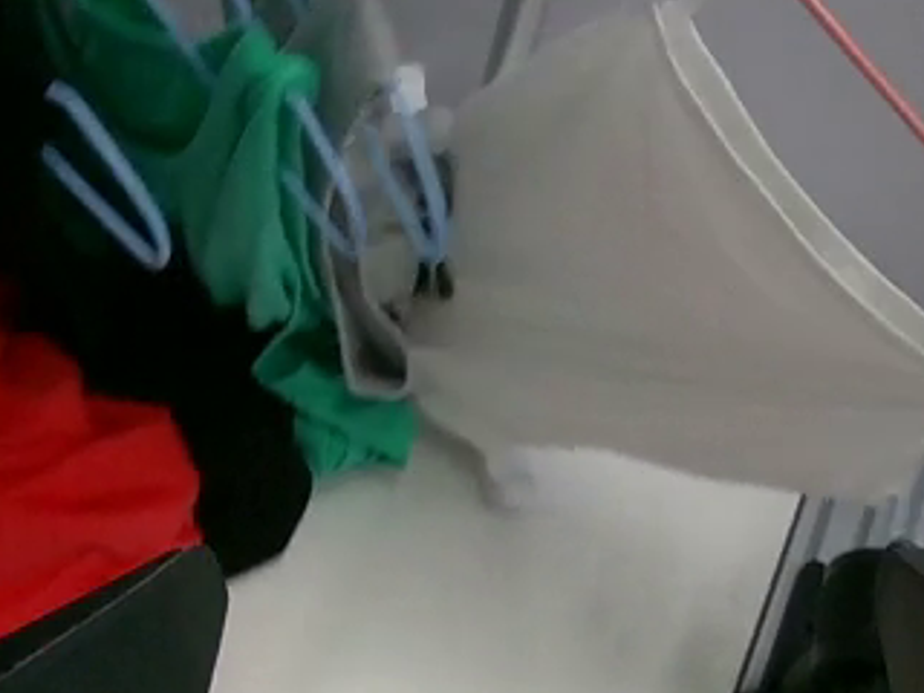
the green fabric at (209, 128) offset from the jaw tips along pointing direction (inches) ... 11.6
the green fabric at (209, 128) left/right from fingers (inches) ... left: 5.4
